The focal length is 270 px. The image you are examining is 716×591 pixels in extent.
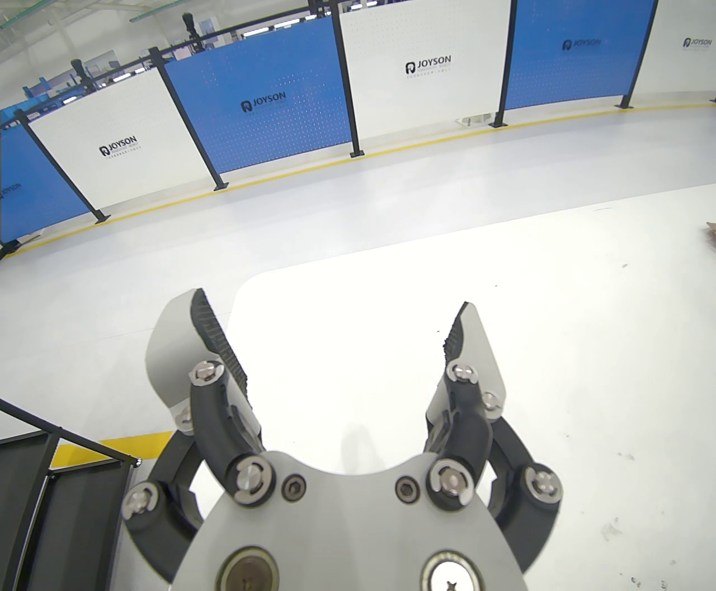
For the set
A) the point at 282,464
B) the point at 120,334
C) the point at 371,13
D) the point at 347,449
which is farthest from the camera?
the point at 371,13

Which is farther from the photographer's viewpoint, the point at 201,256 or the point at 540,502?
the point at 201,256

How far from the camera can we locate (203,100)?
2191mm

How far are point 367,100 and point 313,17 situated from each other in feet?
2.313

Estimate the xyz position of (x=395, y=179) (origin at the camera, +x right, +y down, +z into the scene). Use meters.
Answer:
(0.381, -0.985, 2.138)

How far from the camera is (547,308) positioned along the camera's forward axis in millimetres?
319

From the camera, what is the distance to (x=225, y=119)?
2.311 m

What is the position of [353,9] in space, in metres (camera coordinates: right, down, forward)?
(0.034, -2.142, 1.811)

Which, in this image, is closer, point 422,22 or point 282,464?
point 282,464

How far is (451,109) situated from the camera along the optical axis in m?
2.368

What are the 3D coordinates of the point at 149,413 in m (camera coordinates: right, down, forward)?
(-0.894, 0.500, 1.158)

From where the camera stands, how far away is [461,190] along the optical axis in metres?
1.858

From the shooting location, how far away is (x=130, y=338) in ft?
4.874

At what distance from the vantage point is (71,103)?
201.4 cm

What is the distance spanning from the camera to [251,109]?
227.4 cm

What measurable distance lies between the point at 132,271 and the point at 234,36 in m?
2.030

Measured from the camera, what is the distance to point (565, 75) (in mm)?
2212

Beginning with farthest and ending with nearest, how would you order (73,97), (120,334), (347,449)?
(73,97), (120,334), (347,449)

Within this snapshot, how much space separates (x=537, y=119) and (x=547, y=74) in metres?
0.385

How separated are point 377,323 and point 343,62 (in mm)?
2628

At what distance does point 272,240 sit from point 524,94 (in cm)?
266.3

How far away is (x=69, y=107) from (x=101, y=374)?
2409 mm
